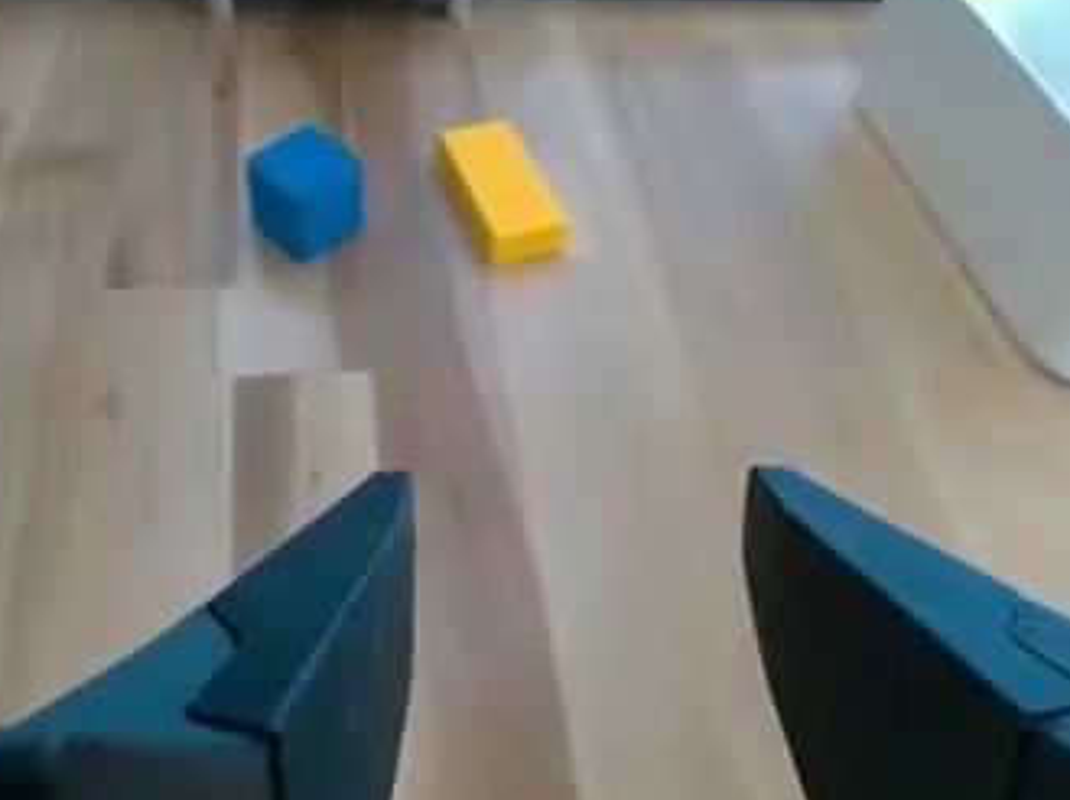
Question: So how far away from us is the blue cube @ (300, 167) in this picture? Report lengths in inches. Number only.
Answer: 14.4

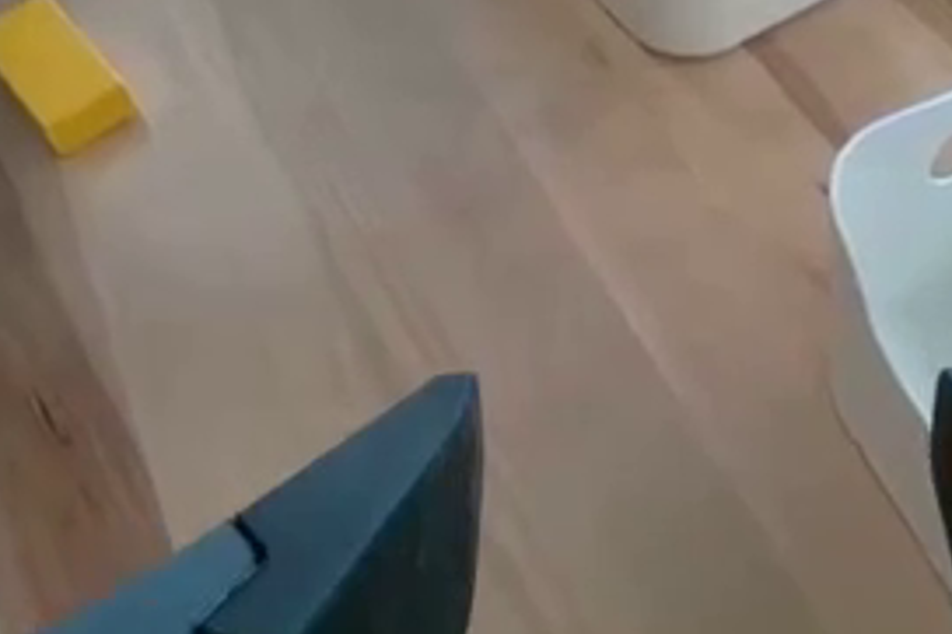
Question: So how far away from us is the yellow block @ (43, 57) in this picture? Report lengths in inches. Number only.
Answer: 15.0

